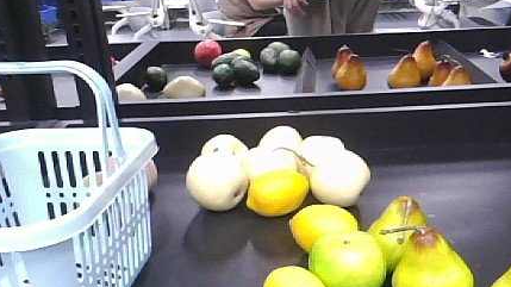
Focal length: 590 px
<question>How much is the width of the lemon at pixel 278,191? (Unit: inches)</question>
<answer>Maybe 3.2 inches.</answer>
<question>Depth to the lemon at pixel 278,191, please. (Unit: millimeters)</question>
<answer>The camera is 792 millimeters from the lemon at pixel 278,191.</answer>
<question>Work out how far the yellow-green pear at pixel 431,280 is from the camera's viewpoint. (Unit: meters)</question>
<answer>It's roughly 0.559 meters from the lens.</answer>
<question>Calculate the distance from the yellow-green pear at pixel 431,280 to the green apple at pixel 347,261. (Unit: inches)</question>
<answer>It's about 3.2 inches.</answer>
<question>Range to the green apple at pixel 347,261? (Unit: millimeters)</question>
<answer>Roughly 579 millimeters.</answer>
